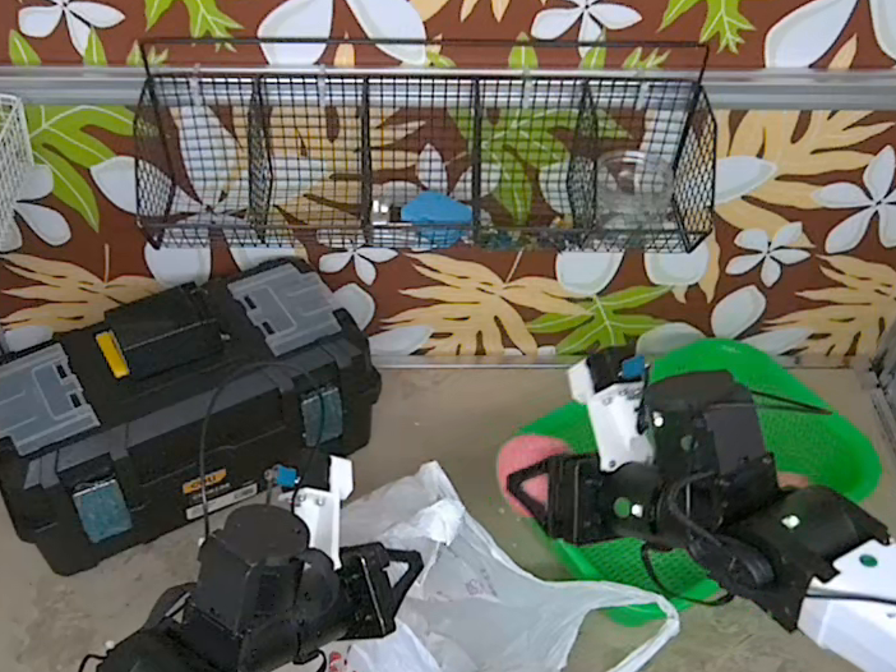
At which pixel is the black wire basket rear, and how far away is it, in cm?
(285, 145), 99.9 cm
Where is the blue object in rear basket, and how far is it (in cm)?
(438, 217), 96.1 cm
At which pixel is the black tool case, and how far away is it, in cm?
(102, 442), 92.0 cm
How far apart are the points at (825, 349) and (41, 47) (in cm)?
103.2
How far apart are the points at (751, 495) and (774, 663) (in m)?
0.43
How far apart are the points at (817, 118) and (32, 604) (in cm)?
99.3
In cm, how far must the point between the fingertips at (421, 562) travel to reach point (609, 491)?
17.2
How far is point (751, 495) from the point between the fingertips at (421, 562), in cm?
27.6
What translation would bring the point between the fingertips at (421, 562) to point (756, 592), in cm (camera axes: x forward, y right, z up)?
-21.4, 19.6, 0.7
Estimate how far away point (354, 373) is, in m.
1.01
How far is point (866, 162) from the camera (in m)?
1.04
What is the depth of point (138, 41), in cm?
91.6
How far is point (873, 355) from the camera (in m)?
1.26
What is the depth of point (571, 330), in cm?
123.9
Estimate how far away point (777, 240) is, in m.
1.13
